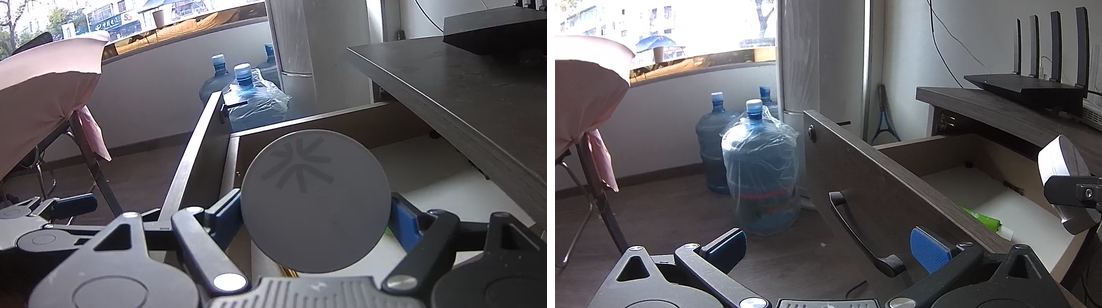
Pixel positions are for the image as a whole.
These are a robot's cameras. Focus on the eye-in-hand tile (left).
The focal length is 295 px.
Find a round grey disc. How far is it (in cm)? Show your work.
Location: (315, 201)
Opposite edges: (246, 228), (385, 173)
Span in pixels = sqrt((385 - 246)^2 + (228 - 173)^2) = 149 px
Physical span ≈ 6.7 cm
Distance = focal length * physical span / span in pixels = 295 * 6.7 / 149 = 13.3 cm
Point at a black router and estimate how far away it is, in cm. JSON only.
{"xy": [513, 32], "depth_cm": 25.1}
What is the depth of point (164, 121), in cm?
154.7
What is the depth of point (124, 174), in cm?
136.4
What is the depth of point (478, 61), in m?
0.30
